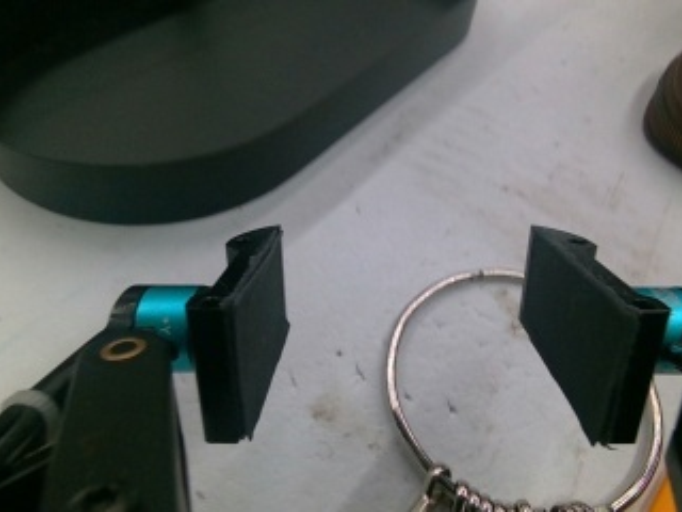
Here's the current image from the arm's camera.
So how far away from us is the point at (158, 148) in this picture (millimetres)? Approximately 197 millimetres
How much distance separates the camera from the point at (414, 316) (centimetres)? Approximately 15.8 centimetres
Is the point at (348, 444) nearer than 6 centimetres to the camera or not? No
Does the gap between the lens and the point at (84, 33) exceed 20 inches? No
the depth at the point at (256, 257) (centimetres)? Approximately 9.3 centimetres
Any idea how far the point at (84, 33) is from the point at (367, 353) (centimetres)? Approximately 21.8 centimetres
